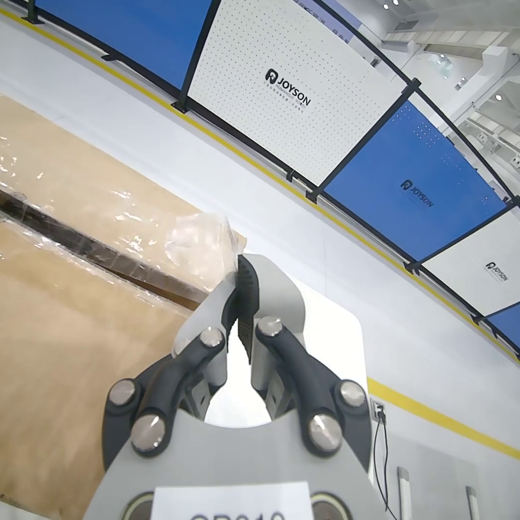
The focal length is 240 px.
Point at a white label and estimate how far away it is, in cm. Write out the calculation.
Pixel: (286, 501)
Opposite edges: (153, 501), (310, 501)
Apparent size = 310 - 153 = 157 px
Actual size ~ 3.2 cm
Depth = focal length * actual size / apparent size = 240 * 3.2 / 157 = 4.9 cm
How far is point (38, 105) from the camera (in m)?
1.205
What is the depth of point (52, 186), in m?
0.178
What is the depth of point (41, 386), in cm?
11.7
